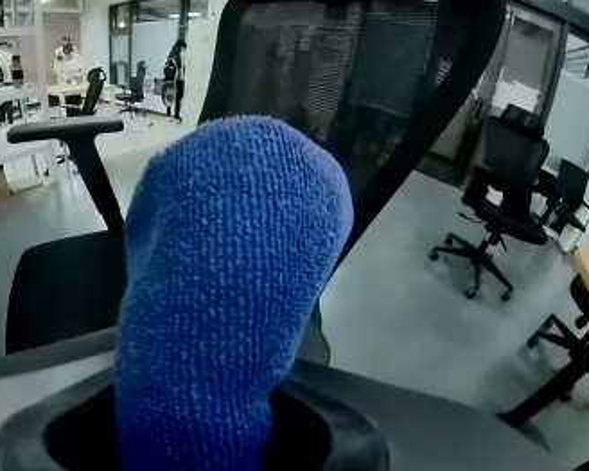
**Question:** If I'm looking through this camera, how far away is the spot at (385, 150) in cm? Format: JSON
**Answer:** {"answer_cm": 30.8}

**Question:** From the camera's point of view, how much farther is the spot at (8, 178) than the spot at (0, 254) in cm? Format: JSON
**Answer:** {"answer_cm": 44.3}

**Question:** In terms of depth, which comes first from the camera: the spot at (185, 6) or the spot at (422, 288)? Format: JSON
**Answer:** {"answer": "spot at (422, 288)"}

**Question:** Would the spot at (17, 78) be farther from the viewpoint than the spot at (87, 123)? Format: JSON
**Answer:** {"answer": true}

